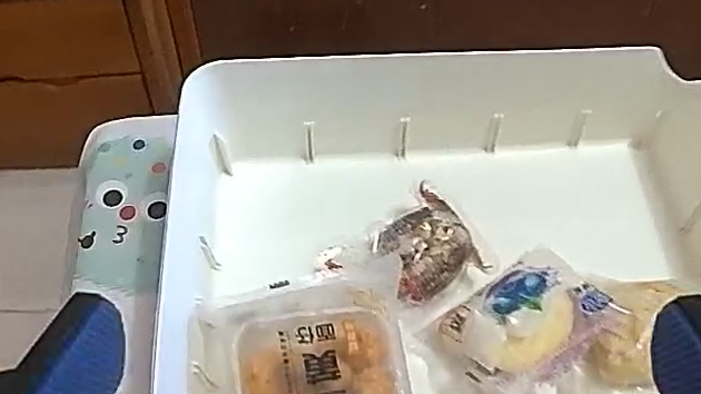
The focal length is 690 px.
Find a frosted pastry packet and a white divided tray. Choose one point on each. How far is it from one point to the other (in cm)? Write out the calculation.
Frosted pastry packet: at (535, 316), depth ≈ 33.0 cm
White divided tray: at (591, 156), depth ≈ 45.3 cm
Gap across the image ≈ 9.9 cm
Depth gap = 45.3 - 33.0 = 12.3 cm
Distance = sqrt(gap across the image^2 + depth gap^2) = sqrt(9.9^2 + 12.3^2) = 15.8 cm
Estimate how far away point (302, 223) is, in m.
0.412
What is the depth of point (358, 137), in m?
0.430
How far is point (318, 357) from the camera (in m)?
0.309
